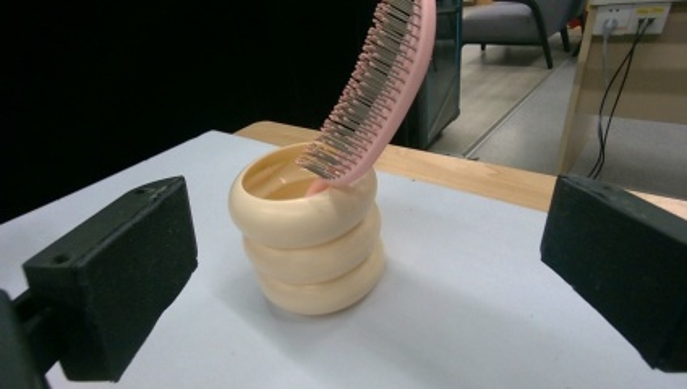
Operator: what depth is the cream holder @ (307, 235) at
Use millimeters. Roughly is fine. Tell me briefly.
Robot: The cream holder @ (307, 235) sits about 210 millimeters away.
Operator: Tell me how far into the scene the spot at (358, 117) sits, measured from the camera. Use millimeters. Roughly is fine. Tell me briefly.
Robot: I'd say 185 millimeters.
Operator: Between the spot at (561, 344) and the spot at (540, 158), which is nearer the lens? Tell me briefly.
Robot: The spot at (561, 344), it seems.
